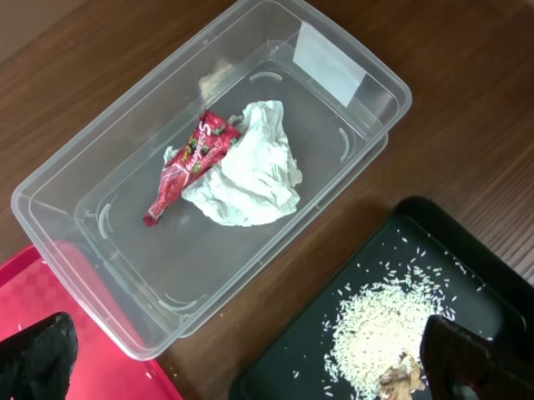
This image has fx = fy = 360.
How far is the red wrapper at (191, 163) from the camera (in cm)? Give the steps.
Real size ≈ 13.6 cm
Edges: (147, 223), (224, 120)
Apparent size = √((224 − 147)² + (223 − 120)²) = 129 px
Depth = focal length × real size / apparent size = 360 × 13.6 / 129 = 38.0 cm
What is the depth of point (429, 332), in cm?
9.2
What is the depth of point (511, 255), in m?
0.374
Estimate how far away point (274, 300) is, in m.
0.373
